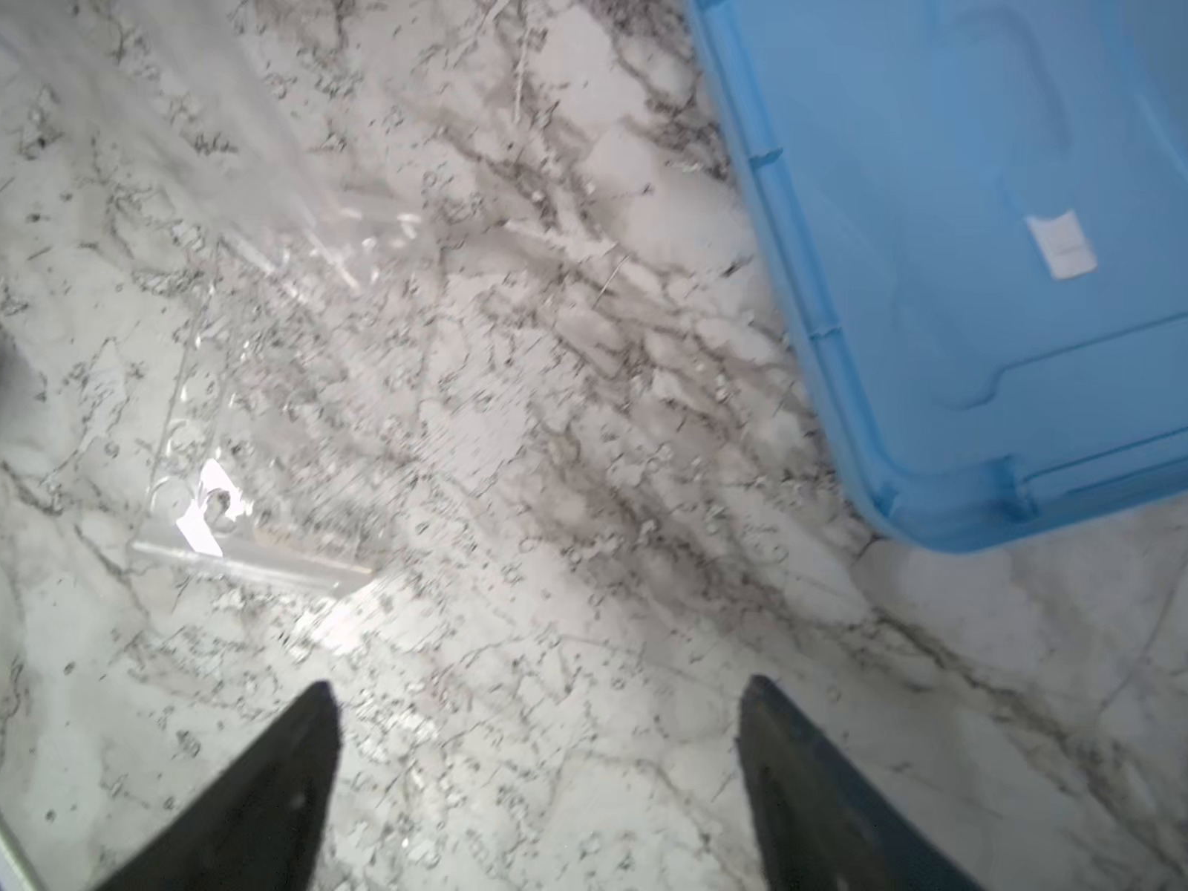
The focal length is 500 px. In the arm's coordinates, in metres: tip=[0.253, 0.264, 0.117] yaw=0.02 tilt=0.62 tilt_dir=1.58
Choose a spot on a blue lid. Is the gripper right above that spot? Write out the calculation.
Blue lid: at (999, 165)
Going straight down, the gripper lands at: (525, 606)
Gap right in the image ≈ 0.202 m
Gap up in the image ≈ 0.171 m
Image right, in the arm's axes = (cos(yaw), sin(yaw)) = (cos(0.02), sin(0.02)) = (1.000, 0.020)
Image up, in the arm's axes = (-sin(yaw), cos(yaw)) = (-0.020, 1.000)
Move = gap right * image right + gap up * image up = 0.202 * (1.000, 0.020) + 0.171 * (-0.020, 1.000) = (0.199, 0.175) m
Target = tip + move = (0.253, 0.264) + (0.199, 0.175) = (0.452, 0.439) m
Length of the move = sqrt(0.199^2 + 0.175^2) = 0.265 m
Lined up (within 0.02 m)? 0.265 >= 0.02, so no
